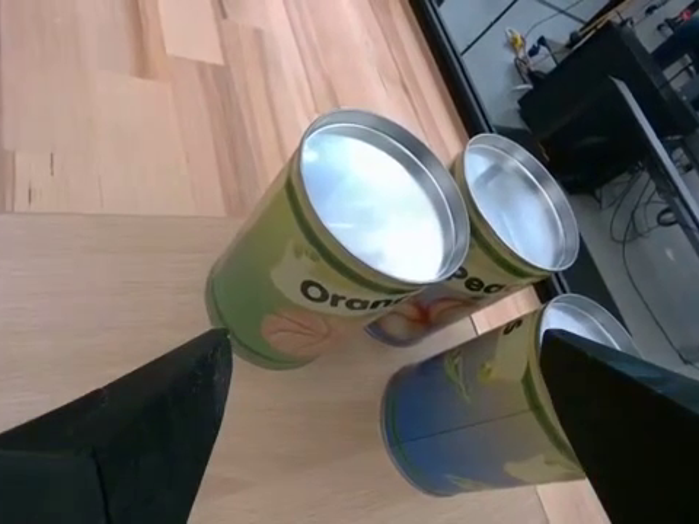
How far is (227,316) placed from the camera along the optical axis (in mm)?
200

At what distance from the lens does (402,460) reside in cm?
22.0

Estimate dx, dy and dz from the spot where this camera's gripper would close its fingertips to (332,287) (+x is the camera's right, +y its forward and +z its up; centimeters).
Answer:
(-1.6, 4.4, 1.1)

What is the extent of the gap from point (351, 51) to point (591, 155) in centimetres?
222.3

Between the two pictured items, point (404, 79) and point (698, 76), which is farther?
point (698, 76)

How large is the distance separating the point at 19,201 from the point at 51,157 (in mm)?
32

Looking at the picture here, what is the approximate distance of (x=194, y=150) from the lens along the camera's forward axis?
300 mm

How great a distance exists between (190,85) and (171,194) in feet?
0.304

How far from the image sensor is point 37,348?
16.9 cm

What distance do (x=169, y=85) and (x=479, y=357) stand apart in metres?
0.263

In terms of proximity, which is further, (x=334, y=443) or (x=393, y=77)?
(x=393, y=77)

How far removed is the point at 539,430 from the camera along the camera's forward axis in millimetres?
160

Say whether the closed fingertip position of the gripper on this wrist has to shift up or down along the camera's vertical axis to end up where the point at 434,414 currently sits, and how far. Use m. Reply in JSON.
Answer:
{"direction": "down", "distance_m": 0.046}

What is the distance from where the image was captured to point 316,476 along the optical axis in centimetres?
20.1

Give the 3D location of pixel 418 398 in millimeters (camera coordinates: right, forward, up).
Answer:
(31, 213, -62)

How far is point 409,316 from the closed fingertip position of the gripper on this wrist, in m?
0.122

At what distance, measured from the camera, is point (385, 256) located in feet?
0.473

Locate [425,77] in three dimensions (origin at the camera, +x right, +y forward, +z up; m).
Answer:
(0.080, 0.491, 0.192)

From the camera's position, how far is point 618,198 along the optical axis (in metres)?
2.623

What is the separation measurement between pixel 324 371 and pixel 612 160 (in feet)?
8.246

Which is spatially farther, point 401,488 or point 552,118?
point 552,118

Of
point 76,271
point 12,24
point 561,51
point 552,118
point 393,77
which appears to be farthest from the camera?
point 561,51

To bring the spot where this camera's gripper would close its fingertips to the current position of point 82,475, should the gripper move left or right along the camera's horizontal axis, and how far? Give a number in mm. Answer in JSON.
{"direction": "left", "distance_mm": 42}

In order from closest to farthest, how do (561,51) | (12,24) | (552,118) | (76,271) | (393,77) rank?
(76,271) → (12,24) → (393,77) → (552,118) → (561,51)

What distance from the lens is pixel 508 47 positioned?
285.6 centimetres

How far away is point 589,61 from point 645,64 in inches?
9.50

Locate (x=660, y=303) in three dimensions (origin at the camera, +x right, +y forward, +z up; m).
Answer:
(1.607, 2.411, -0.215)
